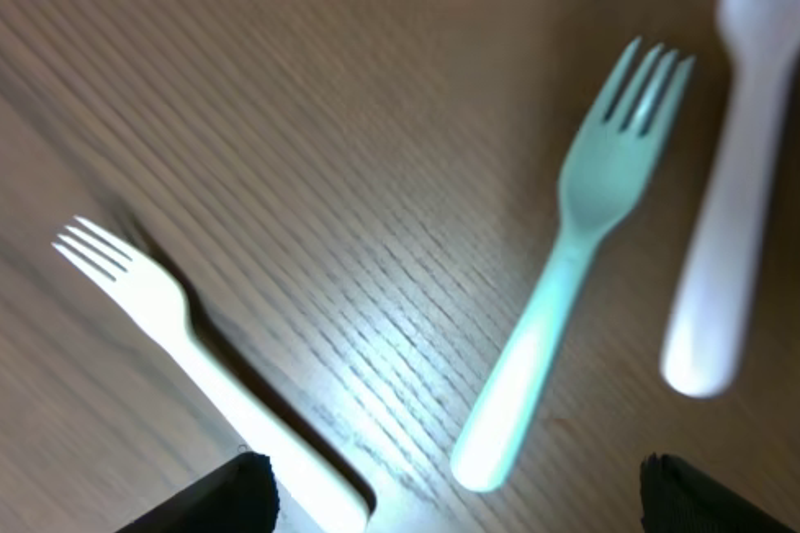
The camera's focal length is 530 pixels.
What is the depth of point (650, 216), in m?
0.174
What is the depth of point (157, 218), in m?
0.204
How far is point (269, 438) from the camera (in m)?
0.213
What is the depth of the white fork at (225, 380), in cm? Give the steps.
Real size: about 16.6 cm
Edges: (81, 229), (365, 526)
Apparent size = sqrt((365 - 81)^2 + (526 - 229)^2) = 411 px
Distance from the camera = focal length * real size / apparent size = 530 * 16.6 / 411 = 21.4 cm
